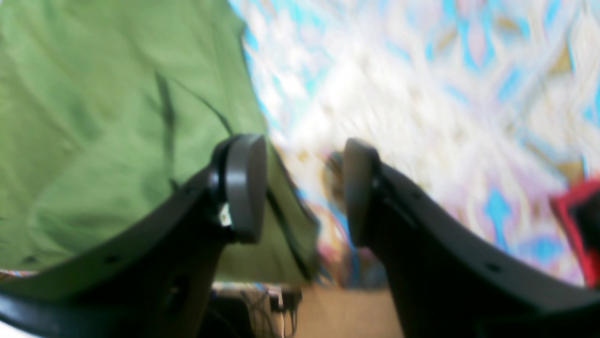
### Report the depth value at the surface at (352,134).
About 16.0 cm.

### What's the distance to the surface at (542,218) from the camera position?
About 13.8 cm.

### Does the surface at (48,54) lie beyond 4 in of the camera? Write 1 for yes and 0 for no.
1

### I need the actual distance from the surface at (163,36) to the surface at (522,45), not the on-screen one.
About 22.7 cm.

